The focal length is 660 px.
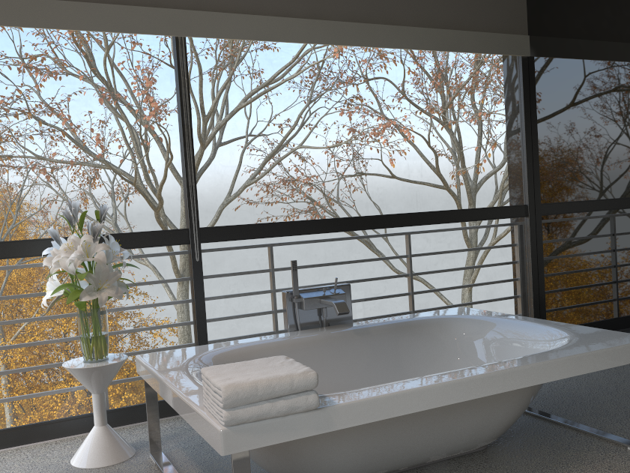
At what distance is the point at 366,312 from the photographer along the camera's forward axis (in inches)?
232

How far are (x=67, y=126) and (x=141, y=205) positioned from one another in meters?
13.1

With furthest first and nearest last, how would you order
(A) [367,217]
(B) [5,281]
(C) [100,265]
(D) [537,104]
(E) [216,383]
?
(B) [5,281] → (D) [537,104] → (A) [367,217] → (C) [100,265] → (E) [216,383]

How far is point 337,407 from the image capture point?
2153 mm

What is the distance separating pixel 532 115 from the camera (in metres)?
4.98

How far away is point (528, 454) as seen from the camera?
2.93 metres

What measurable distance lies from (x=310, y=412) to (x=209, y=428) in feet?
1.06

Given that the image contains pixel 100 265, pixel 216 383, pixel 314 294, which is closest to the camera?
pixel 216 383

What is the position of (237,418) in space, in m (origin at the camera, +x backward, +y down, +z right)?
(-1.99, 0.55, -0.23)

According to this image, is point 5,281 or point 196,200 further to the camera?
point 5,281

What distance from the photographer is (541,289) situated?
5.02 m

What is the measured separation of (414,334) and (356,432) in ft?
4.06

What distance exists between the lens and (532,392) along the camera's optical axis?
287 cm

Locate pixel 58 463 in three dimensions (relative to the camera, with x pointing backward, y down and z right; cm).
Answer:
(-320, 110, -124)

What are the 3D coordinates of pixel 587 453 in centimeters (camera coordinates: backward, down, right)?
(-290, 95, 120)

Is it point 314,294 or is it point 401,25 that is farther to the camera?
point 401,25

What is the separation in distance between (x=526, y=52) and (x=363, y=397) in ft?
11.8

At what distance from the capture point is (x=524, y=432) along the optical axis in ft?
10.5

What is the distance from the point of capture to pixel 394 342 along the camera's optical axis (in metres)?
3.57

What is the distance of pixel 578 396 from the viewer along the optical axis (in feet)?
12.3

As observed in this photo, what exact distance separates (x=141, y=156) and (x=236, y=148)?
9888 mm

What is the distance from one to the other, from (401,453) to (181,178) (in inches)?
590

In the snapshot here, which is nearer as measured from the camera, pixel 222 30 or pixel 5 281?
pixel 222 30
